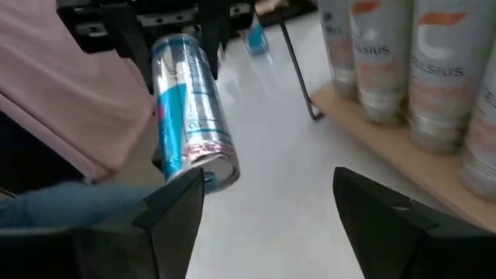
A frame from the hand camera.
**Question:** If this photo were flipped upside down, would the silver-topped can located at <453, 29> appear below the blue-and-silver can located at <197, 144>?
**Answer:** yes

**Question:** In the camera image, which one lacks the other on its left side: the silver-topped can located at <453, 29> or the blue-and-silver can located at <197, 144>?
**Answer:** the blue-and-silver can

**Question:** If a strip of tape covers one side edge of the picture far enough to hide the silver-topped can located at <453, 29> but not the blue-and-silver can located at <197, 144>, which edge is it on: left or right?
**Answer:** right

